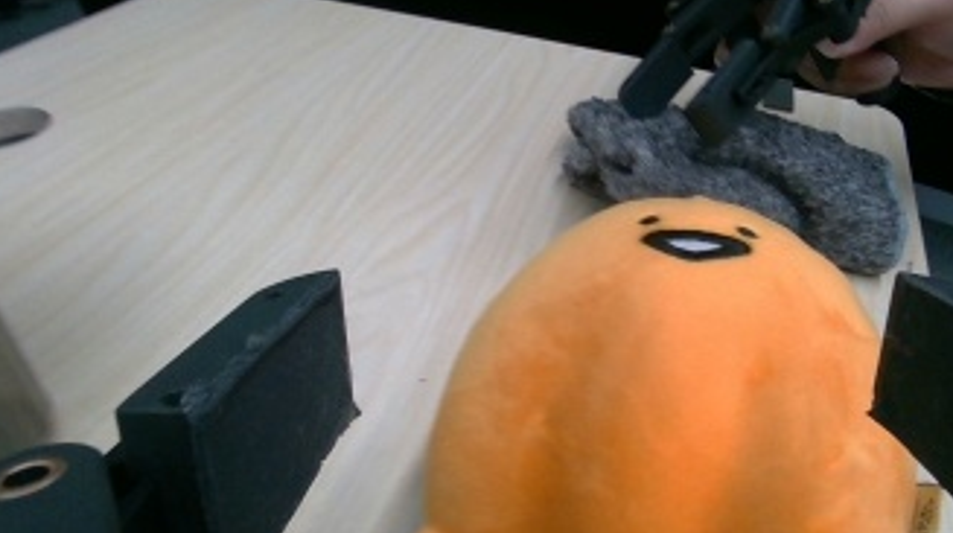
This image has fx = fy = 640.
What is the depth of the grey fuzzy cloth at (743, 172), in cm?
31.9
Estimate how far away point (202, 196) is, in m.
0.329
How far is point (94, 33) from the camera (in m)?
0.464
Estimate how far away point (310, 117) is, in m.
0.393
